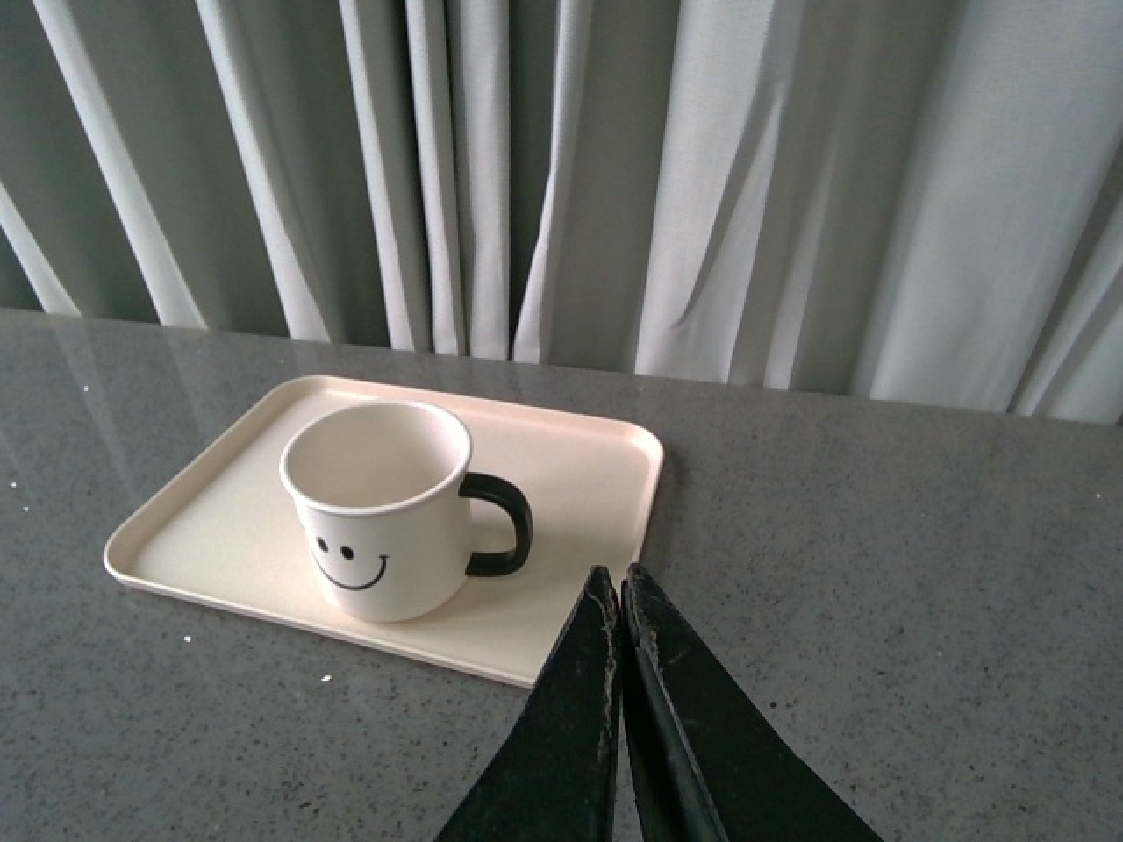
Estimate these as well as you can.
Query: In the real world, how wide is the mug, in m?
Result: 0.090
Query: What's the depth to the mug, in m?
Result: 0.404
